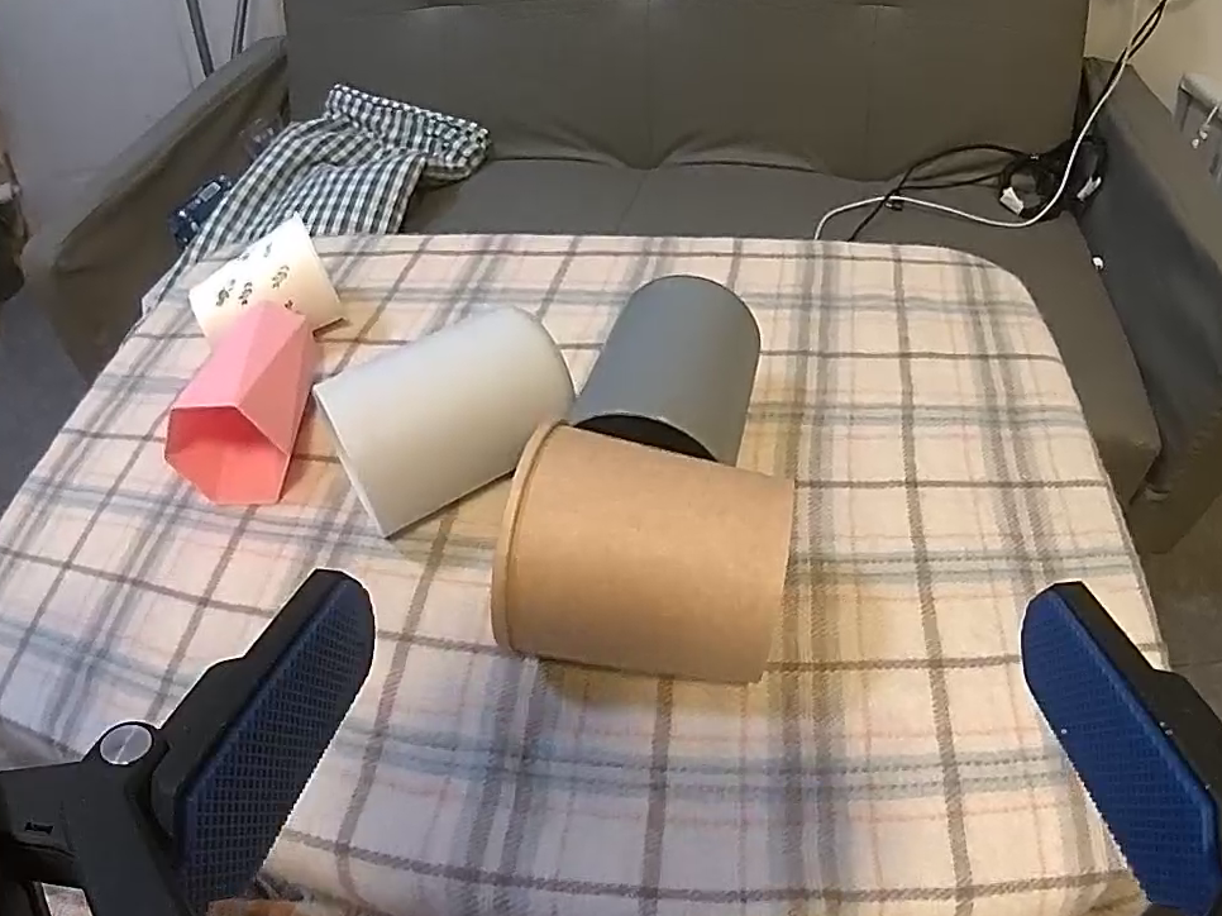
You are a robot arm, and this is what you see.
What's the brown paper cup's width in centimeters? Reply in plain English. Something like 8.8 cm.
